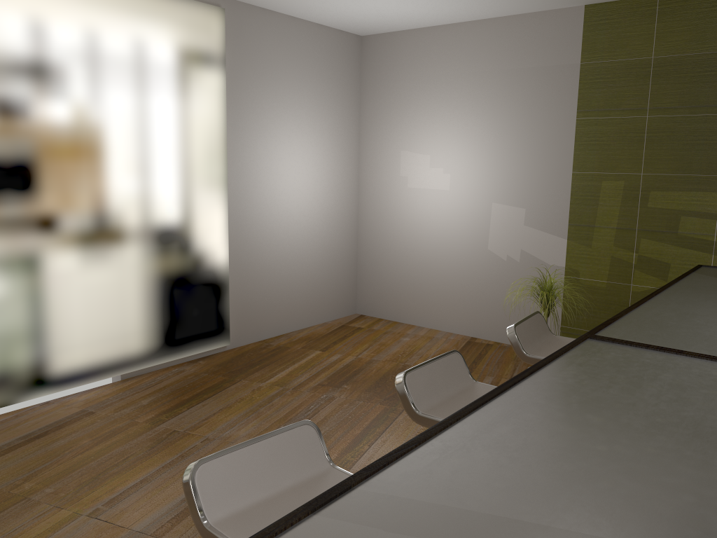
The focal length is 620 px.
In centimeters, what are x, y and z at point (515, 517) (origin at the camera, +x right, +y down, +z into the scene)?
(18, 28, 71)

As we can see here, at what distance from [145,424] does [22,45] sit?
7.57ft

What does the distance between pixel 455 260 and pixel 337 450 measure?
2.72m

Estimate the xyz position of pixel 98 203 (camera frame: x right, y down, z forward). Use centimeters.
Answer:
(-170, -43, 406)

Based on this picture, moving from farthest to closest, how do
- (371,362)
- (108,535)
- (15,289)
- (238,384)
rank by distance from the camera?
(371,362), (238,384), (15,289), (108,535)

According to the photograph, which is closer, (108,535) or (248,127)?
(108,535)

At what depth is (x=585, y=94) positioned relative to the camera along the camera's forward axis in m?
4.79

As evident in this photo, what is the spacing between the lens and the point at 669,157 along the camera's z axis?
14.7ft

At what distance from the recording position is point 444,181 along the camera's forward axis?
564cm

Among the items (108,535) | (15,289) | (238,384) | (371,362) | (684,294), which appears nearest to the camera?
(684,294)

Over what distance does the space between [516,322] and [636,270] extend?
2.45m

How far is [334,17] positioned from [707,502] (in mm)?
5151

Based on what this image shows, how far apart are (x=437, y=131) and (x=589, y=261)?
1.78 meters

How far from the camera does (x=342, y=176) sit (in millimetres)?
6022

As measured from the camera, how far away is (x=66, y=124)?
12.6ft

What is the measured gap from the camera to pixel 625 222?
15.5 ft

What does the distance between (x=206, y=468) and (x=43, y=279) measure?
2920 millimetres

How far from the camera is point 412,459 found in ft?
2.78

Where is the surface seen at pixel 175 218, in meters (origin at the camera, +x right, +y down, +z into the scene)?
(-1.34, -0.37, 4.54)

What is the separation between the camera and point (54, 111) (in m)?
3.77

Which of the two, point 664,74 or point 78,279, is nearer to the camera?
point 78,279

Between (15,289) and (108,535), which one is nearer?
(108,535)

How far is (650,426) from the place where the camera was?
0.97m
